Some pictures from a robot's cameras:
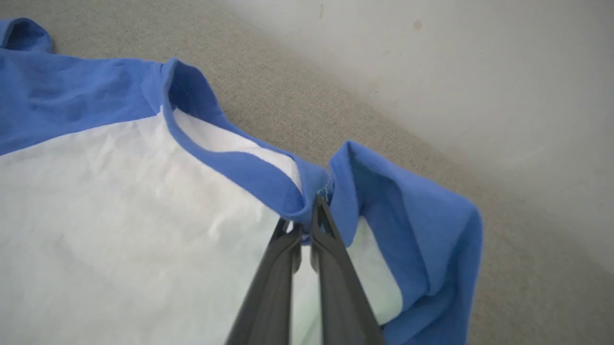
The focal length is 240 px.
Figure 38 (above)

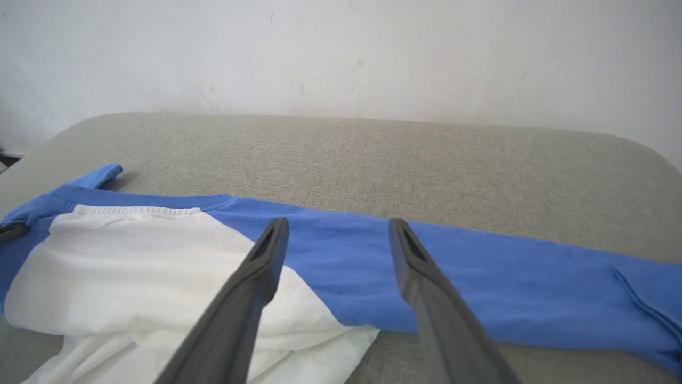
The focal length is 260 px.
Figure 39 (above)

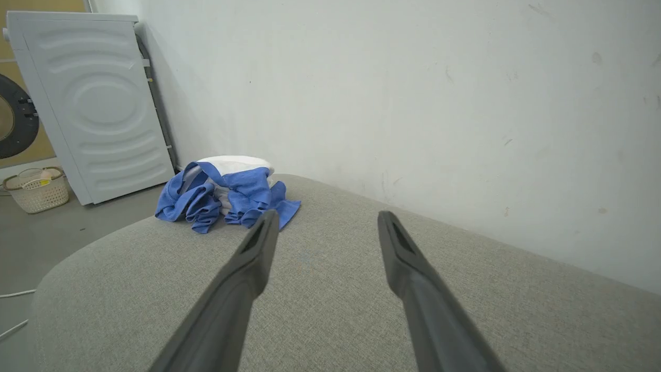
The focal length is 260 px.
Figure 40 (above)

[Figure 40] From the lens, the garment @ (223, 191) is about 446 mm away.
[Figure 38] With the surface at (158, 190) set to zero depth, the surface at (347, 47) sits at 160 mm.
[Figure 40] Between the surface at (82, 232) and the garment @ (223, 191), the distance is 1168 mm.
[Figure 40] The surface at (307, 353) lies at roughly 225 mm from the camera.
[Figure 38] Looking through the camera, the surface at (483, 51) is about 236 mm away.
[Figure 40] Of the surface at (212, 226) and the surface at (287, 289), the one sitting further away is the surface at (212, 226).
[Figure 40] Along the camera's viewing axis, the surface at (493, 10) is 390 mm out.
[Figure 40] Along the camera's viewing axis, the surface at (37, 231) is 1147 mm out.
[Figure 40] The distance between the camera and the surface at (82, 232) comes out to 1125 mm.
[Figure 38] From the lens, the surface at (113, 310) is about 134 mm away.
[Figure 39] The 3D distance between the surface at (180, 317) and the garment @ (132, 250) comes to 87 mm.
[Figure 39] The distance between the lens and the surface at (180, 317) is 183 mm.
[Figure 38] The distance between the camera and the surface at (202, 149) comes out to 177 mm.
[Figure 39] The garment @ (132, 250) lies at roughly 225 mm from the camera.
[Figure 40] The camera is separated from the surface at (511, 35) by 385 mm.
